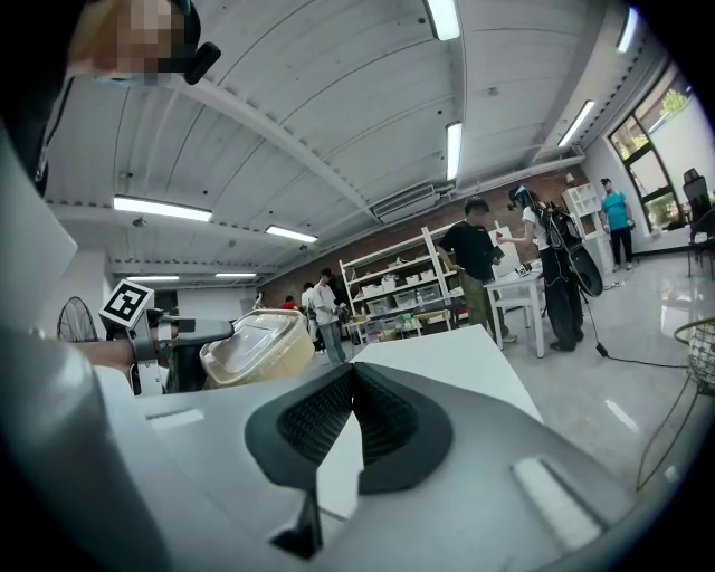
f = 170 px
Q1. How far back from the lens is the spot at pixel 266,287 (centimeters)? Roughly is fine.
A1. 572 cm

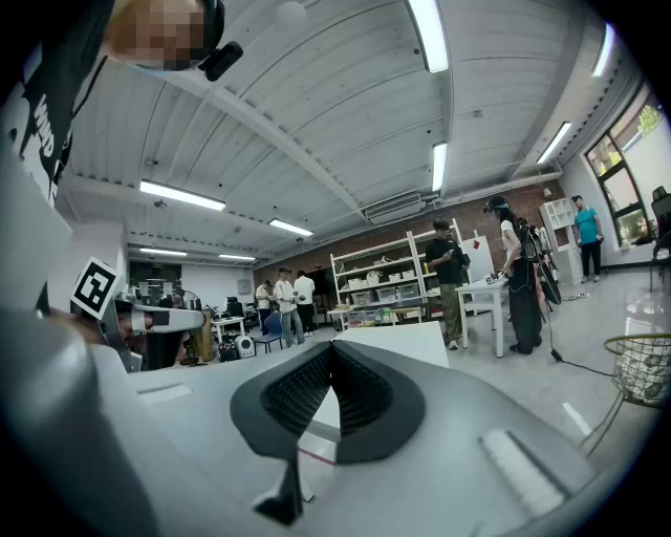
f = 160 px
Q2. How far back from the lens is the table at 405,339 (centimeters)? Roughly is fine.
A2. 67 cm

